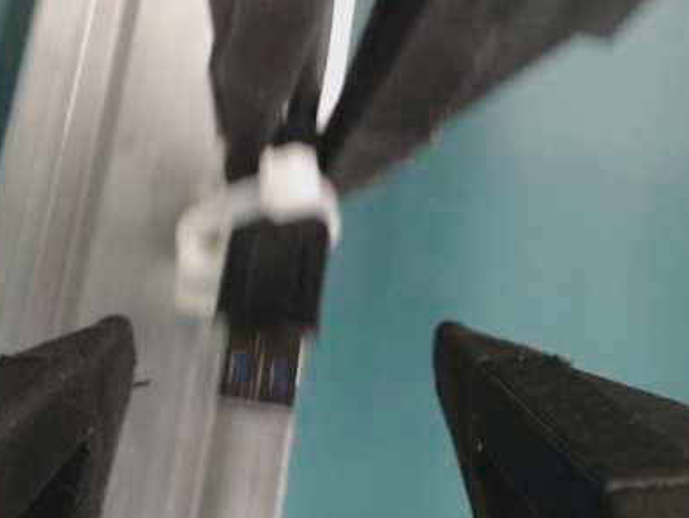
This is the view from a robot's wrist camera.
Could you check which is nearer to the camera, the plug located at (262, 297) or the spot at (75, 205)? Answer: Of the plug located at (262, 297) and the spot at (75, 205), the one in front from the camera's view is the plug located at (262, 297).
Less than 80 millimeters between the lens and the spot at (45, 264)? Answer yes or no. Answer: no
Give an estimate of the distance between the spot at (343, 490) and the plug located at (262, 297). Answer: The spot at (343, 490) and the plug located at (262, 297) sit about 81 millimeters from each other.
